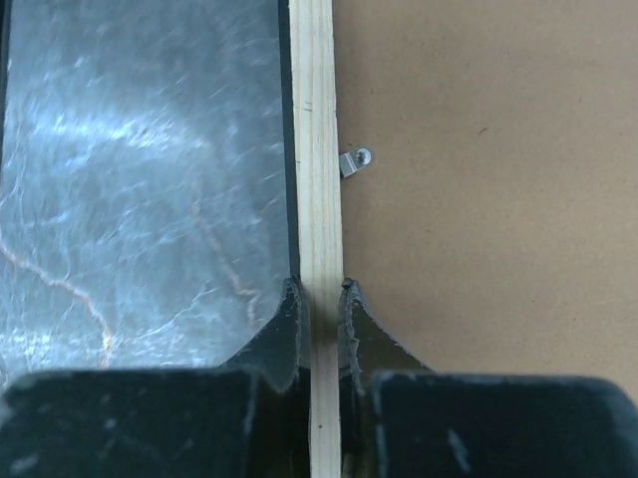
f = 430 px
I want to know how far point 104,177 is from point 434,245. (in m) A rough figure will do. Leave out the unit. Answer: 0.15
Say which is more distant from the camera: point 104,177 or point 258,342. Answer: point 104,177
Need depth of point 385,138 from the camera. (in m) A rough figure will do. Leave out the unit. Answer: 0.19
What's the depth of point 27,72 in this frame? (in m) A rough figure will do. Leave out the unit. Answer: 0.19
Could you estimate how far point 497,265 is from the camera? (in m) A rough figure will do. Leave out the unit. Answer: 0.20
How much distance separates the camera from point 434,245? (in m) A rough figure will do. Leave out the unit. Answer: 0.20
